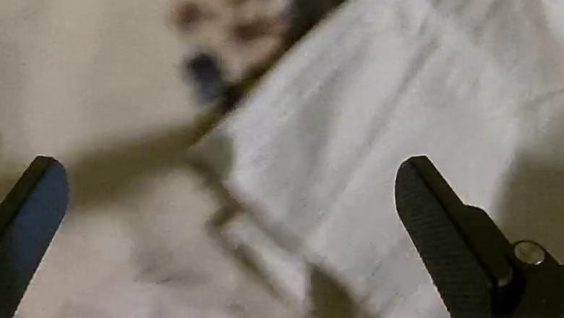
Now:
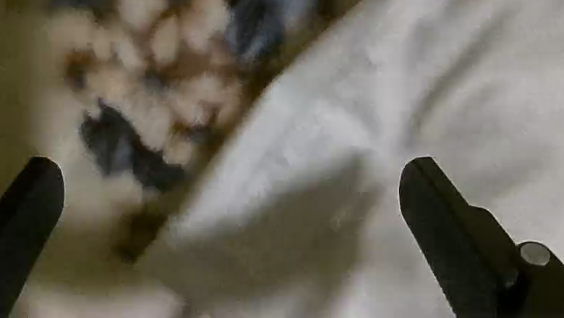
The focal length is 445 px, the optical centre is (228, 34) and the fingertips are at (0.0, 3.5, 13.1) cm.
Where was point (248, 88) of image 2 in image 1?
[285, 45]
